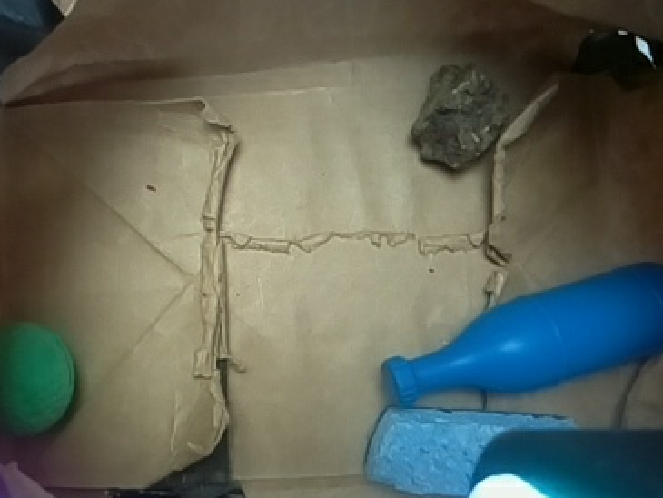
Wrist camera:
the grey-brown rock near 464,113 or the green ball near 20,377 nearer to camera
green ball
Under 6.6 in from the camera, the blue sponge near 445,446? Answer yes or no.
No.
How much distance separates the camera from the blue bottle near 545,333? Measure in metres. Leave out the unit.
0.215
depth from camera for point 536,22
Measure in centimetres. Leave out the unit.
24.1
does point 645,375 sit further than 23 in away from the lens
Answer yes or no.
No.
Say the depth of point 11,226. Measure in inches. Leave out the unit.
8.7
